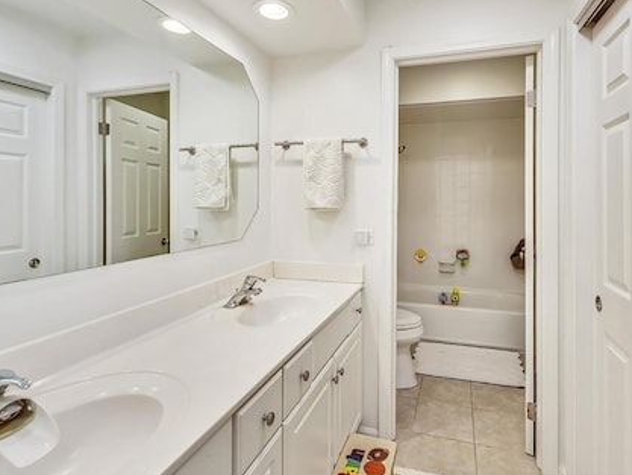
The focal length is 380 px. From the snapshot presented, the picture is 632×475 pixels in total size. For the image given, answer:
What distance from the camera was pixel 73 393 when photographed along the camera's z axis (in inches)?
34.1

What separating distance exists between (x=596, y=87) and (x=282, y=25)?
4.28 feet

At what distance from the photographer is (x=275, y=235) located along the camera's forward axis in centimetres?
215

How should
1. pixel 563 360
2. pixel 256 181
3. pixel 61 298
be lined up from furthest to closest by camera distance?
pixel 256 181 > pixel 563 360 > pixel 61 298

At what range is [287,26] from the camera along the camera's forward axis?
177 cm

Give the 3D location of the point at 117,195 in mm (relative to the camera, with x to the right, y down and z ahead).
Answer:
(-618, -131, 1212)

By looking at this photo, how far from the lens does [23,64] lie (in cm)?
93

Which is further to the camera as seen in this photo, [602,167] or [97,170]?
[602,167]

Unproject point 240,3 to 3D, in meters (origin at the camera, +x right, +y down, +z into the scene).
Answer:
(-0.31, -0.95, 1.58)

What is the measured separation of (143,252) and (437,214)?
9.82 feet

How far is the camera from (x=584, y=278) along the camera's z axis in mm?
1436

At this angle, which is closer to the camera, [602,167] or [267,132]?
[602,167]

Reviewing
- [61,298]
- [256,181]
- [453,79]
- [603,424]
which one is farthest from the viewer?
[453,79]

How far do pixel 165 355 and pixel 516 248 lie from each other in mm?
3262

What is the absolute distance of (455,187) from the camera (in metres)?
3.64

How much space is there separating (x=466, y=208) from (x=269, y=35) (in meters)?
2.50

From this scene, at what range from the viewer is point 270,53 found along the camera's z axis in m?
2.08

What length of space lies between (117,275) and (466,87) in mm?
2479

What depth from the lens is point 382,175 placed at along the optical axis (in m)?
1.92

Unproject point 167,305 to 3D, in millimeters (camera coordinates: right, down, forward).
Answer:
(-522, 241, 1355)

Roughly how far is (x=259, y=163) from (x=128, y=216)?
0.89 m

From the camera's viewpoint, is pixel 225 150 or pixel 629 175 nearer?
pixel 629 175

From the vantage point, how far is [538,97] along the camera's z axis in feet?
5.57
